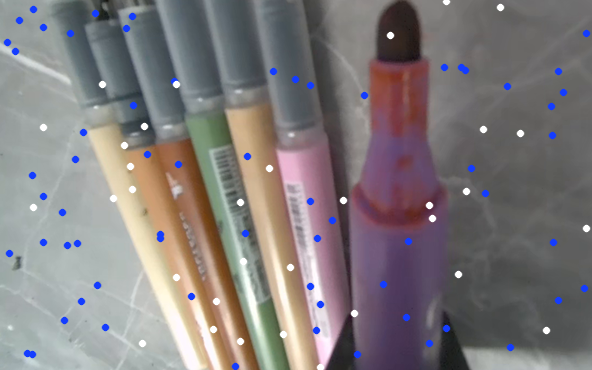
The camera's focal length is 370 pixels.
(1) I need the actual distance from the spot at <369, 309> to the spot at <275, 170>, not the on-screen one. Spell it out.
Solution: Four centimetres
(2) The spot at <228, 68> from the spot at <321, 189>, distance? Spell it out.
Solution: Three centimetres
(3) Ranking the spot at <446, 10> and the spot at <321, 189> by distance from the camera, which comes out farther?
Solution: The spot at <321, 189>
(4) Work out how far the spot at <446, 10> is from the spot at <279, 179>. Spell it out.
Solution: Five centimetres
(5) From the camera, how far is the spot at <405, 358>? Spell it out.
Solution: Seven centimetres
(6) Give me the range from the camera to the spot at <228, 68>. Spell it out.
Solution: Nine centimetres
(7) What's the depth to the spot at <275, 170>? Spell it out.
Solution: Nine centimetres
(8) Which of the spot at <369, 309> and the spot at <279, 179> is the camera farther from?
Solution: The spot at <279, 179>
